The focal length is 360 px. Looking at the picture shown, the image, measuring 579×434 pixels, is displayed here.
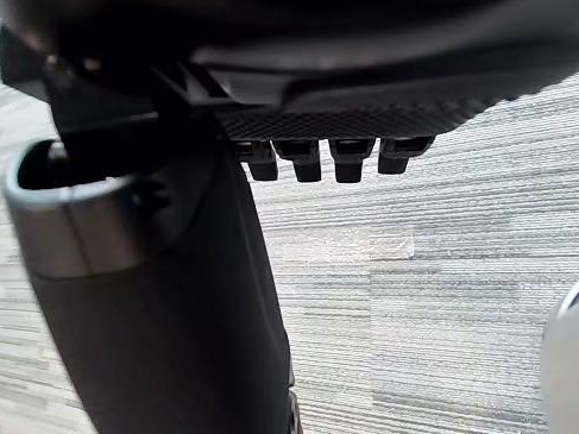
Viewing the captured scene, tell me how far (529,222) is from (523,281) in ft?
0.296

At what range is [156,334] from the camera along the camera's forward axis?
0.171ft

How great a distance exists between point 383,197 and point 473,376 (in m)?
0.326

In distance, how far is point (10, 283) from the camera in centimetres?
116.9

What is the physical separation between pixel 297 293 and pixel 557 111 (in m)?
0.534

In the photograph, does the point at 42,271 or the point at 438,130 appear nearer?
the point at 42,271

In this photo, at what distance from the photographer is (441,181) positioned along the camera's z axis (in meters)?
0.606

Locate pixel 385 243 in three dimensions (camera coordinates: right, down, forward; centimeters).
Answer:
(17.5, 4.8, 63.4)

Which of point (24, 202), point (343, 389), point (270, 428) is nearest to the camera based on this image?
point (24, 202)

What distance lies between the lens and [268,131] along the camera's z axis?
0.075 metres

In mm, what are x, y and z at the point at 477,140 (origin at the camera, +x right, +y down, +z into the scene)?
(317, -127, 591)

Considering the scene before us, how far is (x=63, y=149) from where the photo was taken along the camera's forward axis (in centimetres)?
5.4

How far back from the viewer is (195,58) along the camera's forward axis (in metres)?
0.050

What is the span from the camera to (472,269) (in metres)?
0.558

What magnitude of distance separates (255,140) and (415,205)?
22.98 inches

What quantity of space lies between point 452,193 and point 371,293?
0.728 feet

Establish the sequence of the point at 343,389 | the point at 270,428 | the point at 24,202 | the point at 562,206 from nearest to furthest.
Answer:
the point at 24,202 < the point at 270,428 < the point at 562,206 < the point at 343,389

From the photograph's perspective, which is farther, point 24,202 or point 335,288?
point 335,288

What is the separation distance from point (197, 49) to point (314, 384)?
0.688m

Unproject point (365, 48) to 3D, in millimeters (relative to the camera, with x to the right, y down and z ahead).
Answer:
(10, -22, 48)

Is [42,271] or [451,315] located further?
[451,315]

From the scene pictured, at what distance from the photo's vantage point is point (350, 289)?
65.0 cm

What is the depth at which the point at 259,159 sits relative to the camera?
10.6cm
